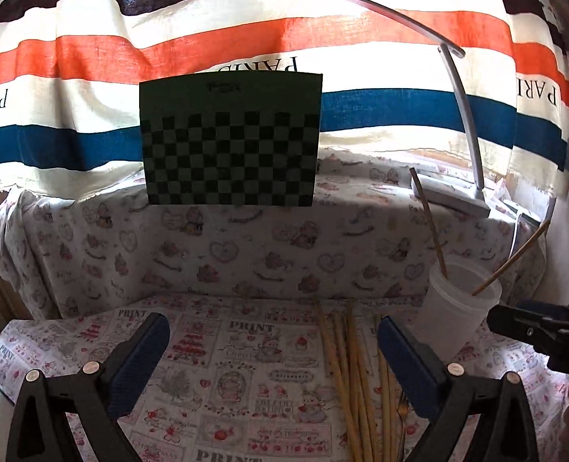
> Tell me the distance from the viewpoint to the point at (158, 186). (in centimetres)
22.8 cm
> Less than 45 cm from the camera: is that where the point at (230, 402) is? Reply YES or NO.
YES
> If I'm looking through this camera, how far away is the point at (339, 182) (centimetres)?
33.7 cm
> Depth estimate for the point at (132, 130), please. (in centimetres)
25.6 cm
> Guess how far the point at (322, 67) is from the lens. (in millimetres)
313 mm
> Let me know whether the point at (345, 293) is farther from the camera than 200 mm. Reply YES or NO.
YES
